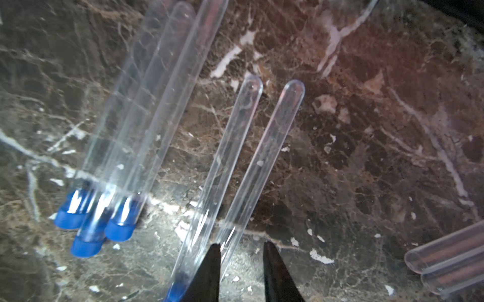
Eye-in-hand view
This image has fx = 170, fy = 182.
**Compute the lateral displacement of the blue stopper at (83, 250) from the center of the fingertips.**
Left: 98 mm.

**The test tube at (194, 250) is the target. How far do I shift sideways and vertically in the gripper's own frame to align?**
Left: 33 mm, down: 22 mm.

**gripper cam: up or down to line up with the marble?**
Up.

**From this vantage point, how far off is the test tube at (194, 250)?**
~120 mm.

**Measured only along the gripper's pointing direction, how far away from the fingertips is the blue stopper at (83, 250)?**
~6 mm.

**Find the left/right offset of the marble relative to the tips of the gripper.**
Right: 95 mm.

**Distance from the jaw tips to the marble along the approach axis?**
~37 mm.

